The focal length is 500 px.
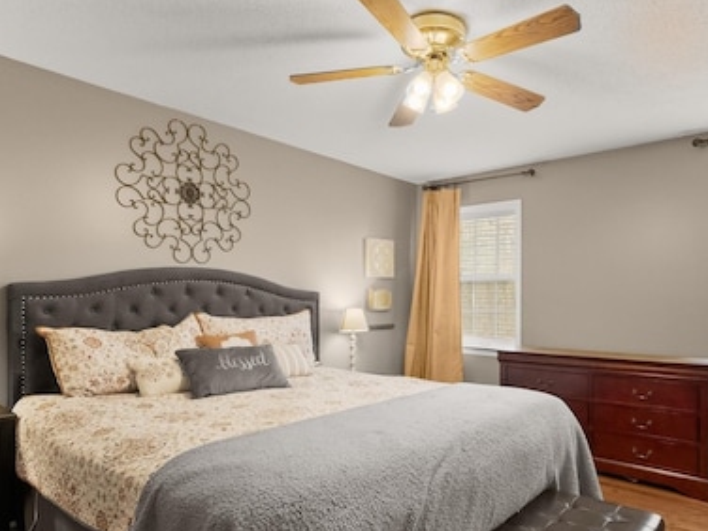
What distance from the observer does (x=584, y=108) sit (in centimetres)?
321

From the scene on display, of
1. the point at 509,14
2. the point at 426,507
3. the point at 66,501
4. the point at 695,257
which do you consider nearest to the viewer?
the point at 426,507

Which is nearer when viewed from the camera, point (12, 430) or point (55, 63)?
point (12, 430)

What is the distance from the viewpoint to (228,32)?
2.46 m

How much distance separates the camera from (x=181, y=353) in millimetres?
2686

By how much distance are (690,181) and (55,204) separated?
415 centimetres

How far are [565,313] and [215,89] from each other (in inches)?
125

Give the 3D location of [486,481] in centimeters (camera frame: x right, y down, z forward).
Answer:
(46, 75, 167)

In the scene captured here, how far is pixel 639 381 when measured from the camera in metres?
3.31

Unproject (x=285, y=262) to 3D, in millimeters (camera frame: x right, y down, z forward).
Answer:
(-530, -3, 4032)

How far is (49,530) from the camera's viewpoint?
80.4 inches

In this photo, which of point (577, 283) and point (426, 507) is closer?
point (426, 507)

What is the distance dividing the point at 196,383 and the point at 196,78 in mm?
1678

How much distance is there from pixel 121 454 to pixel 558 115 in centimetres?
314

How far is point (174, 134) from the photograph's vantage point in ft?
11.2

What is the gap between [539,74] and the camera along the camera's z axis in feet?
9.10

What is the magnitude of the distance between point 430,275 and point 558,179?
4.72ft

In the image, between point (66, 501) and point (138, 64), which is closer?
point (66, 501)

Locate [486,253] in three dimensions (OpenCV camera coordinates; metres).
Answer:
(1.30, -0.10, 4.84)

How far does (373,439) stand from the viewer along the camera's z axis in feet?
5.39

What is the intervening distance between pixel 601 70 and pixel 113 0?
2.34 metres

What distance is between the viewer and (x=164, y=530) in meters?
1.32

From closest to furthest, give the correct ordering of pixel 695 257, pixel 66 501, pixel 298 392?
pixel 66 501
pixel 298 392
pixel 695 257
